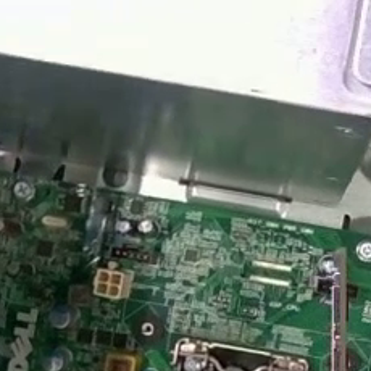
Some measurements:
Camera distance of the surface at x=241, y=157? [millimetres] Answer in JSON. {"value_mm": 171}
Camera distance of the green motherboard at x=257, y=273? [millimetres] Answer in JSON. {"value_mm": 241}
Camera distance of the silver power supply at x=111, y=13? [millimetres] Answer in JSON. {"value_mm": 110}
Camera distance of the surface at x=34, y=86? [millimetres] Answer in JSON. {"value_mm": 133}
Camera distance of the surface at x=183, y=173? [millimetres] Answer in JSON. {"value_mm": 234}
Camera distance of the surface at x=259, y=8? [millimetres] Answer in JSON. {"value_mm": 105}
